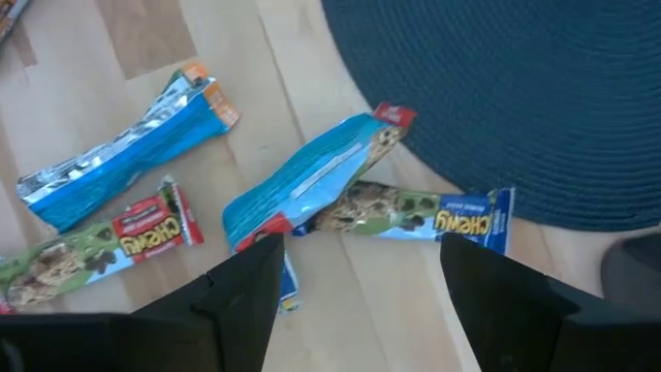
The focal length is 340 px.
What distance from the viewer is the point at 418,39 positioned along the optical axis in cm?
21.1

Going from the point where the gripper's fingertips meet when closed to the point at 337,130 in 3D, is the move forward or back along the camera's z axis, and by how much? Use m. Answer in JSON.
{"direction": "forward", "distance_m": 0.071}

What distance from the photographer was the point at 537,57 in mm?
215

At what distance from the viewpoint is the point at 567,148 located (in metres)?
0.216

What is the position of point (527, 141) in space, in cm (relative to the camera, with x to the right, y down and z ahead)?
(12.6, -3.1, 21.5)

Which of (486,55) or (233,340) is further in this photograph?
(486,55)

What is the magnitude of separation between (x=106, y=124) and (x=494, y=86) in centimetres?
24.2

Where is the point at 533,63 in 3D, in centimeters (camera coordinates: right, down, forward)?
(13.1, -8.1, 21.5)

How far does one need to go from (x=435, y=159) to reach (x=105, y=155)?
18.8 centimetres

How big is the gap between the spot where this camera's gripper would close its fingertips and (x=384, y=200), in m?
0.089

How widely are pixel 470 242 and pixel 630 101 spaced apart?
0.211 metres

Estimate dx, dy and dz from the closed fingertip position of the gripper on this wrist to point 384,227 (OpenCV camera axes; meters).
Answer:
(0.021, 0.004, 0.087)

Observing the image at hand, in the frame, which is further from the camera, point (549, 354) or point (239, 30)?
point (239, 30)

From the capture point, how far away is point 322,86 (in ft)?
0.685

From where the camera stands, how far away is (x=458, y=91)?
0.697 feet

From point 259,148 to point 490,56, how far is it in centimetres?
15.8

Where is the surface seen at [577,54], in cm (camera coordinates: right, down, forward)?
(16.1, -8.8, 21.6)

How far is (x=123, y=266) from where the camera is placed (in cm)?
18.9

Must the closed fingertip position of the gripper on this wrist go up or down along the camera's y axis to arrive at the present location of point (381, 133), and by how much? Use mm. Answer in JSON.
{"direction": "up", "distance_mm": 46}

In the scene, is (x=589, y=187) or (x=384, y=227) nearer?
(x=384, y=227)

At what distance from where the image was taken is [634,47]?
21.8 centimetres

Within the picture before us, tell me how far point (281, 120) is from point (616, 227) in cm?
22.9

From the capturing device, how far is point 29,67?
200mm

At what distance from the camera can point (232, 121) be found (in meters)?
0.203

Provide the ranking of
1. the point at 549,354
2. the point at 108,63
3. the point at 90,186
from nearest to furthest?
the point at 549,354 < the point at 90,186 < the point at 108,63

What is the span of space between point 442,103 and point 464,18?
57mm

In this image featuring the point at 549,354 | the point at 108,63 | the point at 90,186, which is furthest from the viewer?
the point at 108,63
